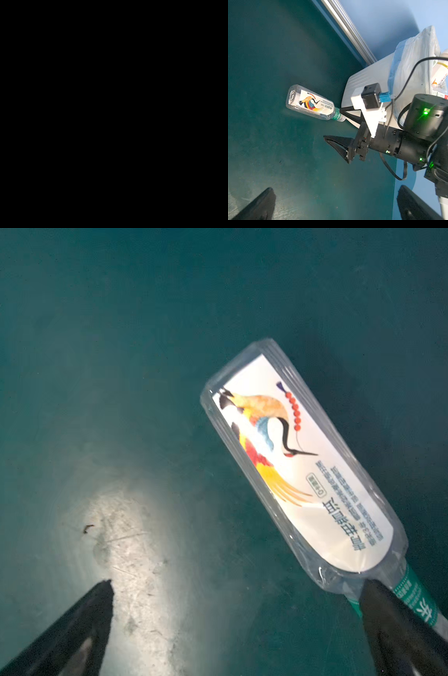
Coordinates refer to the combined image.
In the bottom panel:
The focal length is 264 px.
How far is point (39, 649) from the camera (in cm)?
6.7
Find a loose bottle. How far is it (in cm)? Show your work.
Location: (298, 464)
Endpoints: (284, 538), (374, 481)
Size in the image = √((374 - 284)² + (538 - 481)²) = 107 px
True size ≈ 5.4 cm
Depth = focal length · true size / size in the image = 264 · 5.4 / 107 = 13.3 cm
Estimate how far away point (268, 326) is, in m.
0.217
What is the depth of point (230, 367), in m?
0.151
